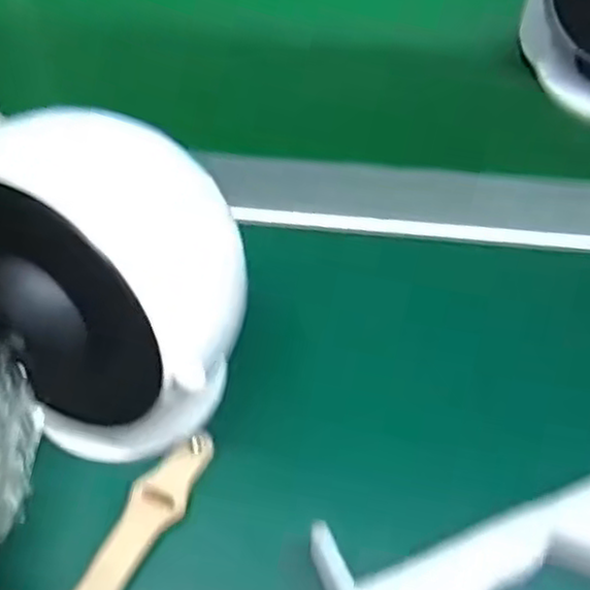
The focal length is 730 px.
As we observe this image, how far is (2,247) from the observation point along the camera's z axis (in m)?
0.23

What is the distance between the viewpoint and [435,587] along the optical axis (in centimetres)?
23.1

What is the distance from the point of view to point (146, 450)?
29.1 cm

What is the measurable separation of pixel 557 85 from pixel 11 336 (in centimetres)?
32.7

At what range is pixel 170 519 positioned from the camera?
0.27m

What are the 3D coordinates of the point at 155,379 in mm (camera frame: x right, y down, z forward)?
(-45, 28, 230)

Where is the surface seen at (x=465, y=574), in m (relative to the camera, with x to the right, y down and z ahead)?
(0.057, 0.094, 0.233)

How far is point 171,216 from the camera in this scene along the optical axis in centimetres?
24.1

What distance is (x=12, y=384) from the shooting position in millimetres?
253

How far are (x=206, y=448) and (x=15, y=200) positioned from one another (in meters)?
0.12

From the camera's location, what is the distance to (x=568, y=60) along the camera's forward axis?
415 millimetres

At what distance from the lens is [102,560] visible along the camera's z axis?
261 millimetres

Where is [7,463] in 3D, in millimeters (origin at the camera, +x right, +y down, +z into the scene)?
(-102, 61, 252)

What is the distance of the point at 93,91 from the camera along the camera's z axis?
949 mm
